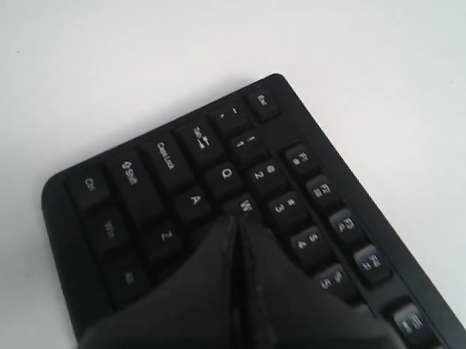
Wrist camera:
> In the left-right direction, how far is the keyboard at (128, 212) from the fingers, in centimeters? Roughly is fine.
Roughly 5 centimeters to the left for the keyboard at (128, 212).
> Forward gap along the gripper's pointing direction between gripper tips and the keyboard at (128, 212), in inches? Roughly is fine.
2 inches forward.
